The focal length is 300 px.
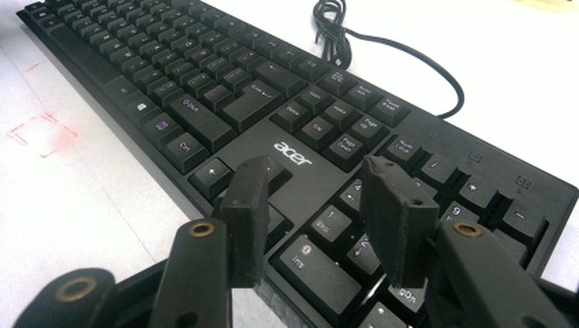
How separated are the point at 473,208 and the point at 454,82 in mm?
72

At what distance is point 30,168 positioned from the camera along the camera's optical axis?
177 millimetres

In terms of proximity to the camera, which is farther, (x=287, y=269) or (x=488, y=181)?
(x=488, y=181)

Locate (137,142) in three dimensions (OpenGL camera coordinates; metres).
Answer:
(-0.087, 0.012, -0.170)

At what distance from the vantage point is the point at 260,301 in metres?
0.127

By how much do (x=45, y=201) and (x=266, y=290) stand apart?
135 millimetres

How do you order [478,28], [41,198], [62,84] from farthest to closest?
[478,28]
[62,84]
[41,198]

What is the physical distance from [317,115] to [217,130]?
0.057 m

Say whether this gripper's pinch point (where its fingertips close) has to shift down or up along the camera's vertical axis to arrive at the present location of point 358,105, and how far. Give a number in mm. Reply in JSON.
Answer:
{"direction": "up", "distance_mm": 40}

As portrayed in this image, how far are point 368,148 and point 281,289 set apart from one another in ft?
0.266

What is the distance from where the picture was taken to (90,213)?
15.6 centimetres

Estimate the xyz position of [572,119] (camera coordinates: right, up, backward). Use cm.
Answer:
(18.8, 2.9, -19.5)

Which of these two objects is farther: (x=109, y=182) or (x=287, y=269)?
(x=109, y=182)

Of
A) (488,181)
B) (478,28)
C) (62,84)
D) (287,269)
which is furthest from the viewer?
(478,28)

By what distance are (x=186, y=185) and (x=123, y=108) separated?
7.4 centimetres

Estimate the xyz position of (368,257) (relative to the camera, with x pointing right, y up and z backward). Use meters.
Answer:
(0.031, -0.037, -0.117)

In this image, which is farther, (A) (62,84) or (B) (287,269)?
(A) (62,84)

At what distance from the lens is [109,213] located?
0.156 m

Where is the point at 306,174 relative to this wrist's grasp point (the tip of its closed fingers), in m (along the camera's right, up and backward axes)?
(0.000, 0.001, -0.035)

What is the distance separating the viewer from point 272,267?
0.396 ft

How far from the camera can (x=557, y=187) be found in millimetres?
135

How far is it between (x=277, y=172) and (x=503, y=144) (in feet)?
0.473

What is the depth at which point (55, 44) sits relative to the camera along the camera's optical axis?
0.788 feet

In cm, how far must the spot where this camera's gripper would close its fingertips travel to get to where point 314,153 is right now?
4.4

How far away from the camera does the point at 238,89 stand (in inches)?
7.36

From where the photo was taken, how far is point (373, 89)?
0.178 meters

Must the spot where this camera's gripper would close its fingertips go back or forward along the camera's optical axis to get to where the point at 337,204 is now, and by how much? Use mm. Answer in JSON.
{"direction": "forward", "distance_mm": 23}
